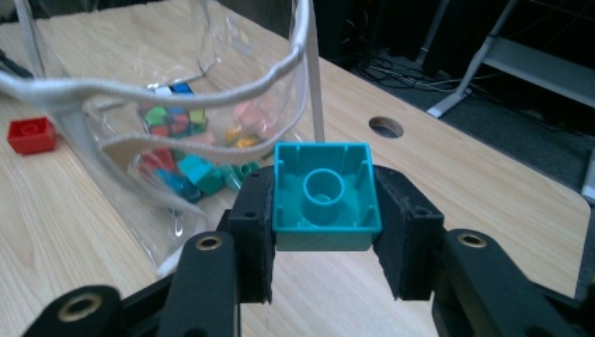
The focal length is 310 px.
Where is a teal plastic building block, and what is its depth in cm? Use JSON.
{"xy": [306, 215], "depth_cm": 9.9}
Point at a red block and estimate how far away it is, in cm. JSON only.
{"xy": [31, 132], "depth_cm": 30.0}
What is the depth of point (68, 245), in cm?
24.8
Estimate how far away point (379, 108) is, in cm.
45.8
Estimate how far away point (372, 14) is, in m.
1.801
